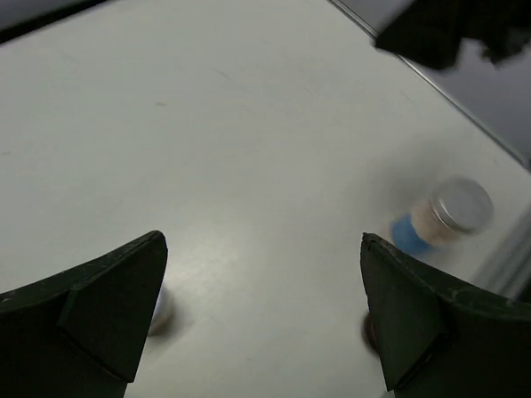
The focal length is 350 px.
Tool tip moves 300 mm along its heading. Still short of the jar lid afterwards?
[a] No
[b] Yes

[a] No

To grab the jar lid, do I steer left or right?
[a] right
[b] left

[a] right

